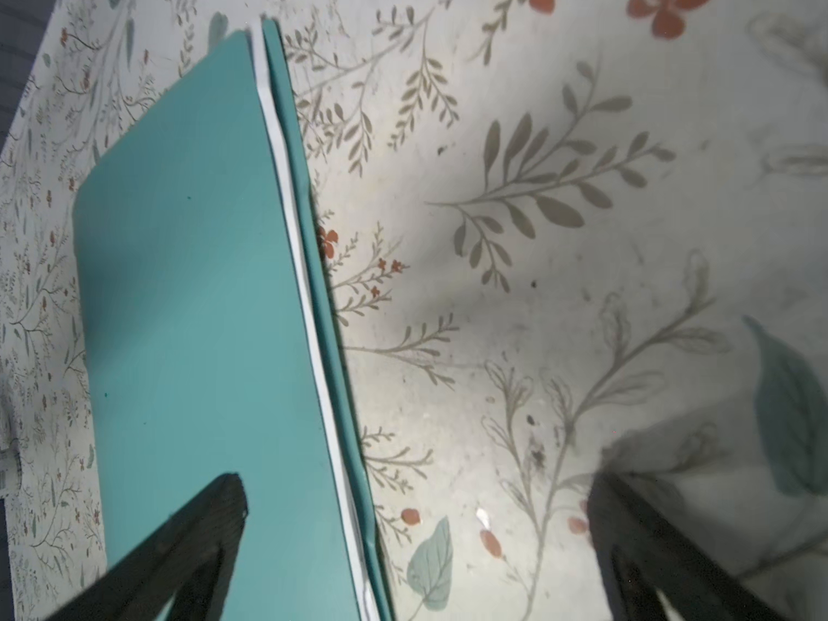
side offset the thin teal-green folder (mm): left by 111
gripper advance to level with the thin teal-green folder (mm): 89
